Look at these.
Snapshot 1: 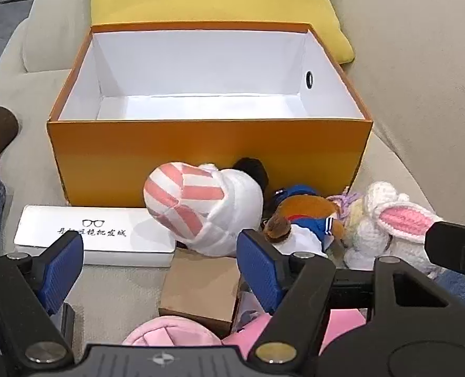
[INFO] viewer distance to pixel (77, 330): 0.31 m
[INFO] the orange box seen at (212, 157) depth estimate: 0.35 m
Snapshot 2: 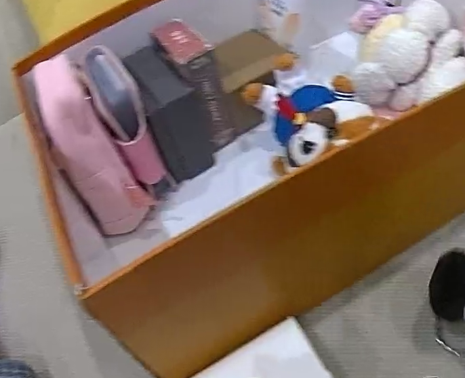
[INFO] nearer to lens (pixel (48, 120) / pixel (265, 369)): pixel (265, 369)
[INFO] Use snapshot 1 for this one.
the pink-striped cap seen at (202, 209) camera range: 0.30 m
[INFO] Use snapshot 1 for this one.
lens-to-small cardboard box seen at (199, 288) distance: 0.31 m
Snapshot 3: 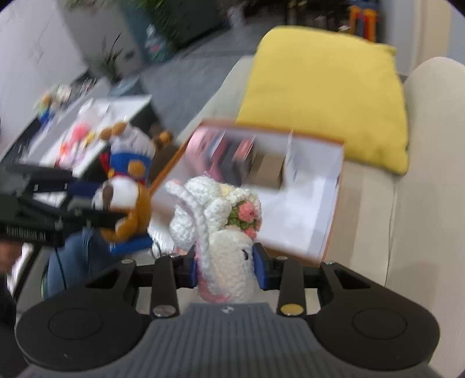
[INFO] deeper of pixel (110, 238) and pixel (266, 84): pixel (266, 84)
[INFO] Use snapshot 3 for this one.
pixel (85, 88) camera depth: 1.70 m
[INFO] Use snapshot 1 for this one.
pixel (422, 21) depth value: 0.50 m
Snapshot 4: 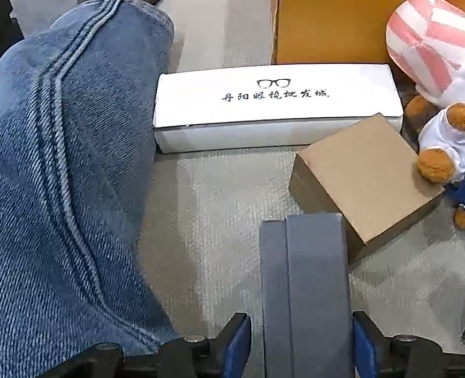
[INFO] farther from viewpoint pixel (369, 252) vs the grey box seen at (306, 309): pixel (369, 252)
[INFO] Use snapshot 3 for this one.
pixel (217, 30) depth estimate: 2.85 m
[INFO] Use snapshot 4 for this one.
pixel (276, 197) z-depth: 0.24 m
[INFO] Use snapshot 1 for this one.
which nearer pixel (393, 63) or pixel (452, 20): pixel (452, 20)
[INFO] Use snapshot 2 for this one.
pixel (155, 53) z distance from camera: 0.34 m
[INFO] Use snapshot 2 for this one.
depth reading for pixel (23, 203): 0.39 m
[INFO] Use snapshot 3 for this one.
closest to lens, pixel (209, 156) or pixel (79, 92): pixel (209, 156)
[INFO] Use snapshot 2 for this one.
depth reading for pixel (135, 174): 0.31 m
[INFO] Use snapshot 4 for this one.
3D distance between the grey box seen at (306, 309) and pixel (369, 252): 0.09 m
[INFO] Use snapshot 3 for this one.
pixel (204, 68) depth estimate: 1.92 m
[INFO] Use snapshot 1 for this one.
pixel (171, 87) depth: 0.52 m
